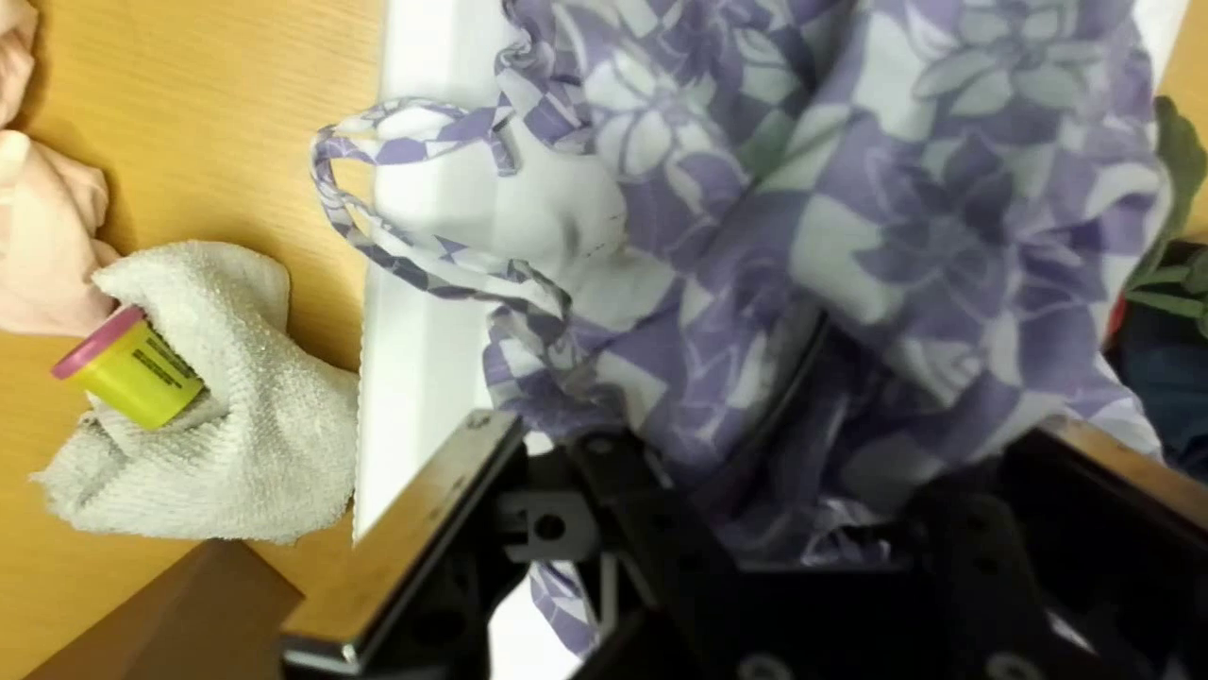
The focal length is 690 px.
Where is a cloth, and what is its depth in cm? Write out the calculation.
Pixel: (241, 473)
Edge pixels: (190, 538), (208, 242)
Size in pixels = √((208 - 190)² + (538 - 242)²) = 297 px
Actual size ≈ 15.8 cm
Distance from the camera = focal length × actual size / size in pixels = 690 × 15.8 / 297 = 36.7 cm
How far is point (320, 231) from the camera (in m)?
0.40
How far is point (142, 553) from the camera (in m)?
0.45
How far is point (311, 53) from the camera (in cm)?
36.8
